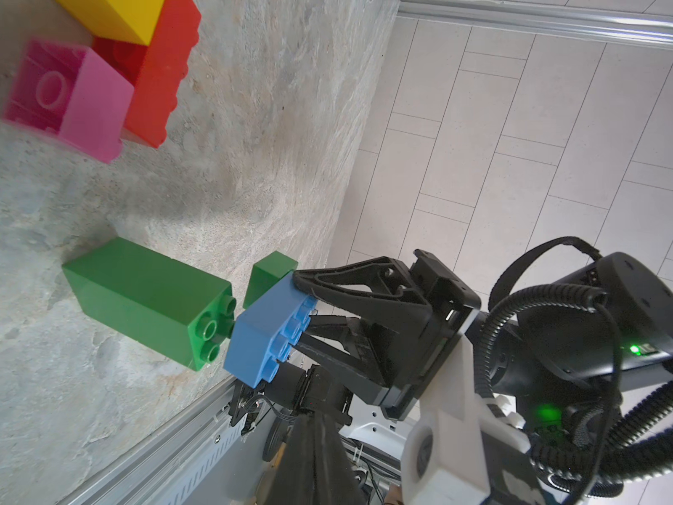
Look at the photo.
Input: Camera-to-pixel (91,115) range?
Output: ~3.8 inches
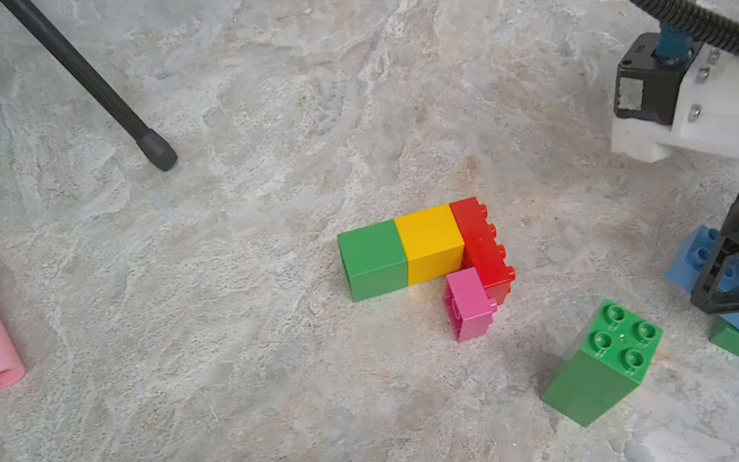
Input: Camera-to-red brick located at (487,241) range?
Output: ~12.0 inches
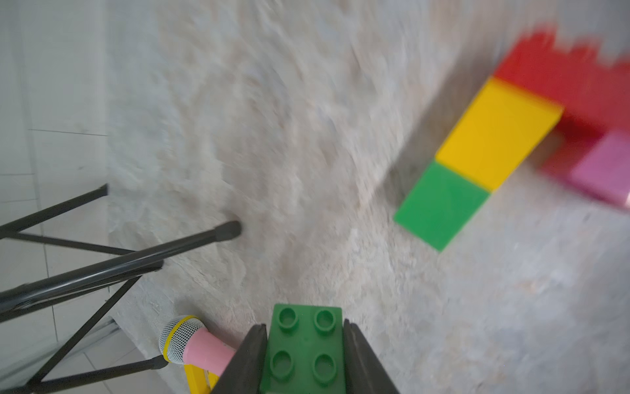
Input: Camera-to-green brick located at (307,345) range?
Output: ~3.1 inches
